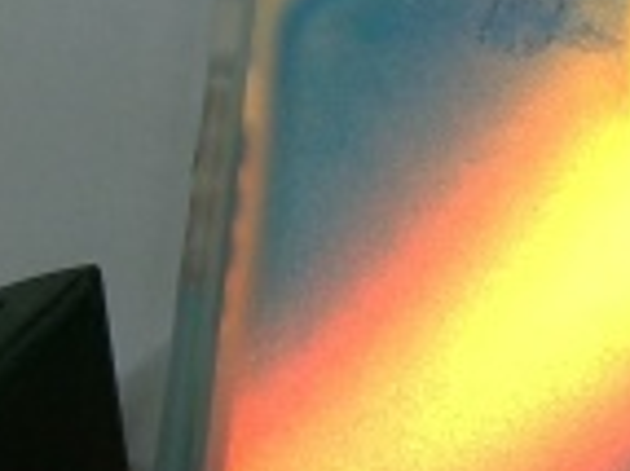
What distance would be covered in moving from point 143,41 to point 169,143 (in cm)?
1.6

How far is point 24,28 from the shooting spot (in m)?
0.131

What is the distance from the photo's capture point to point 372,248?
0.352ft

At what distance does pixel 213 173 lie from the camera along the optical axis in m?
0.116

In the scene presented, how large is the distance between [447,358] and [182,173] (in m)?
0.039

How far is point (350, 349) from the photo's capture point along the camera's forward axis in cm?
10.2

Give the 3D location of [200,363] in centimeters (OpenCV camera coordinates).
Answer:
(-1.2, 1.4, 10.5)

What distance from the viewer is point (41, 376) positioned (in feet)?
0.254

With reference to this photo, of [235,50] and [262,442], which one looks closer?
[262,442]

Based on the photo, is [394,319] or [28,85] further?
[28,85]

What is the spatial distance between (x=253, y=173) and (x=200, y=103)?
1.3 centimetres

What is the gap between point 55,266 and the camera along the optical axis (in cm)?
11.3

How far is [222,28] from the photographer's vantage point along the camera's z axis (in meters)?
0.126

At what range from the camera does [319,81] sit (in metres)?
0.119

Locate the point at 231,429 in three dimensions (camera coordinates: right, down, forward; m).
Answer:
(-0.008, 0.020, 0.101)

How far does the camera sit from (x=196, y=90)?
12.2cm

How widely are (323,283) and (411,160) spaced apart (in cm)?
1.8

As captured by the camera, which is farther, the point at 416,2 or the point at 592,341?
the point at 416,2

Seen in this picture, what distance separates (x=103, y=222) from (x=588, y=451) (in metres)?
0.060

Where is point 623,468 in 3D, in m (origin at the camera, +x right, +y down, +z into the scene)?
(0.031, 0.023, 0.091)

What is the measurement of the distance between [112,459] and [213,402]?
0.017 m
